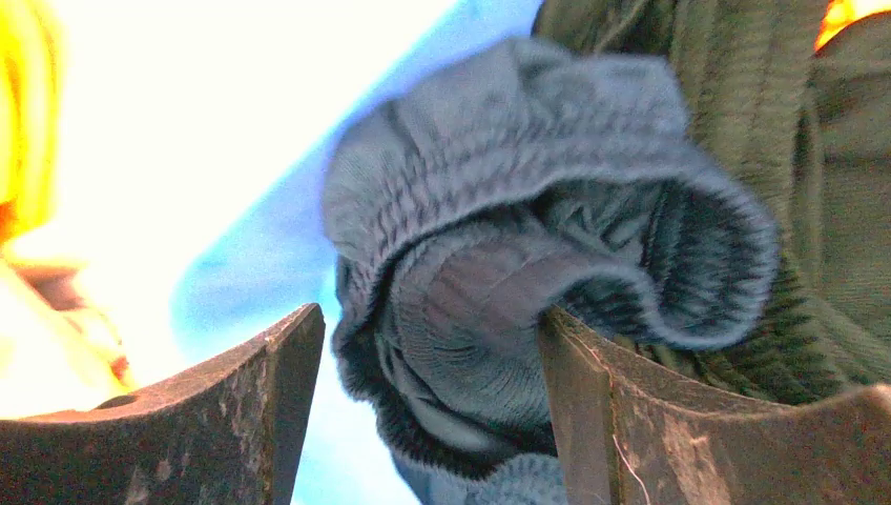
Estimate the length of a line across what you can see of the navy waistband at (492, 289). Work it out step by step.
True span: about 14.5 cm
Opposite edges: (347, 390), (700, 148)
Apparent span = sqrt((700 - 347)^2 + (390 - 148)^2) = 428 px
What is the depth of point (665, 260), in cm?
16.3
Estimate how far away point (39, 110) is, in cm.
31.1
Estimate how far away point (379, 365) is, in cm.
16.4
